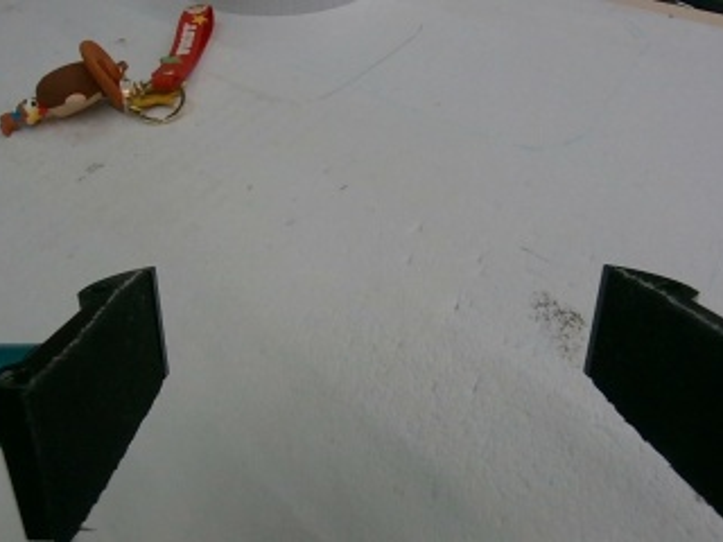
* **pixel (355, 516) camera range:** 13.5 cm
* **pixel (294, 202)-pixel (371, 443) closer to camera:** pixel (371, 443)
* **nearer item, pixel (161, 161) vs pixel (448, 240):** pixel (448, 240)
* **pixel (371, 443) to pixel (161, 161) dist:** 17.0 cm
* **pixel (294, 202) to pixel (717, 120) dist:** 21.5 cm
